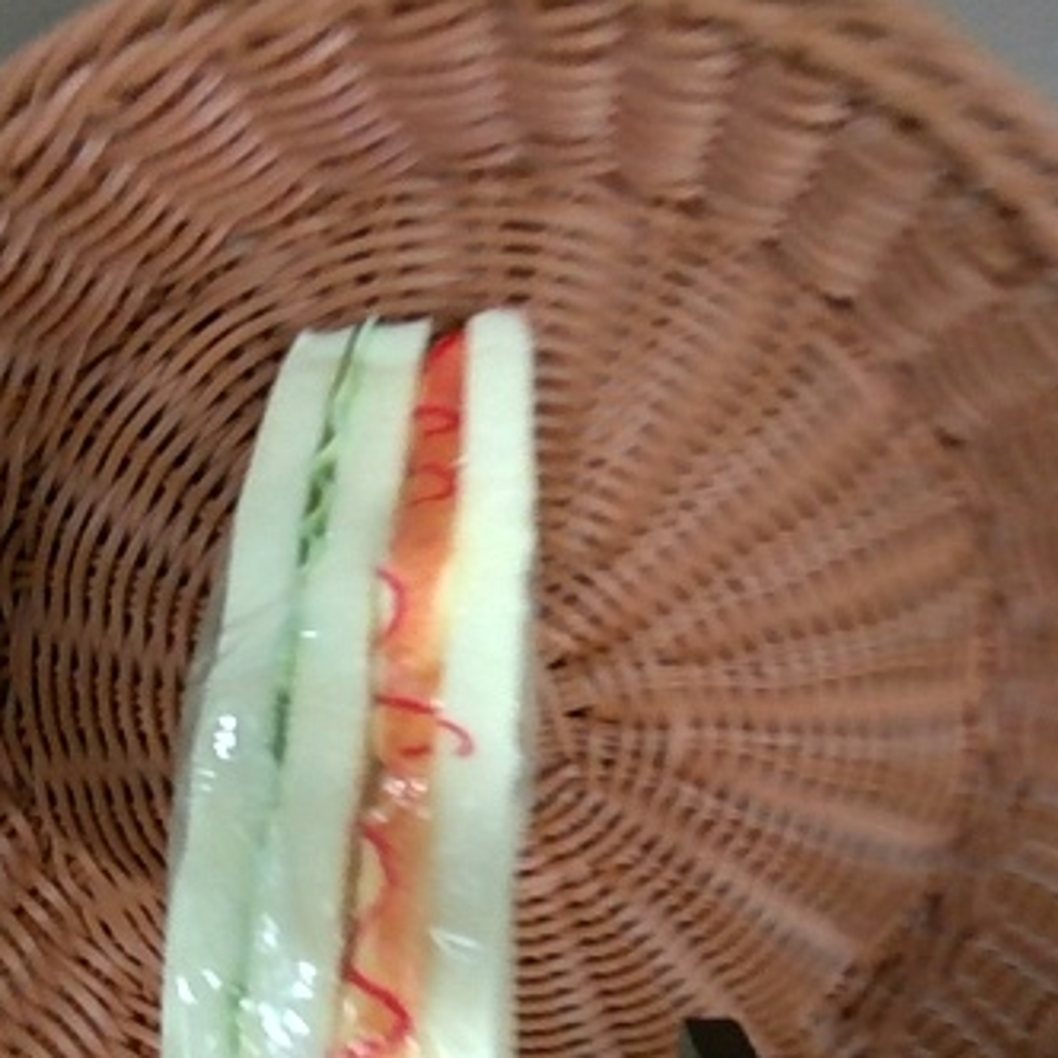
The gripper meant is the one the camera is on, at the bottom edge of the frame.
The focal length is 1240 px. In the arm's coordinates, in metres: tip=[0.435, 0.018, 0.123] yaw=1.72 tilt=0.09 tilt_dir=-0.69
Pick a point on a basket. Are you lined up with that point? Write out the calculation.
Basket: pixel (903, 501)
Spot straight below the gripper: (394, 1005)
Offset right in the image ≈ 0.093 m
Offset up in the image ≈ 0.058 m
Image right, in the arm's axes = (cos(yaw), sin(yaw)) = (cos(1.72), sin(1.72)) = (-0.149, 0.989)
Image up, in the arm's axes = (-sin(yaw), cos(yaw)) = (-0.989, -0.149)
Move = offset right * image right + offset up * image up = 0.093 * (-0.149, 0.989) + 0.058 * (-0.989, -0.149) = (-0.071, 0.083) m
Goal = tip + move = (0.435, 0.018) + (-0.071, 0.083) = (0.364, 0.101) m
Length of the move = sqrt((-0.071)^2 + 0.083^2) = 0.109 m
Lined up (within 0.02 m)? 0.109 >= 0.02, so no
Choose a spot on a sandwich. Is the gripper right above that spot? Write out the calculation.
Sandwich: pixel (355, 756)
Spot straight below the gripper: (394, 1005)
Offset right in the image ≈ -0.009 m
Offset up in the image ≈ 0.029 m
Image right, in the arm's axes = (cos(yaw), sin(yaw)) = (cos(1.72), sin(1.72)) = (-0.149, 0.989)
Image up, in the arm's axes = (-sin(yaw), cos(yaw)) = (-0.989, -0.149)
Move = offset right * image right + offset up * image up = -0.009 * (-0.149, 0.989) + 0.029 * (-0.989, -0.149) = (-0.027, -0.013) m
Goal = tip + move = (0.435, 0.018) + (-0.027, -0.013) = (0.408, 0.005) m
Length of the move = sqrt((-0.027)^2 + (-0.013)^2) = 0.030 m
Lined up (within 0.02 m)? 0.030 >= 0.02, so no
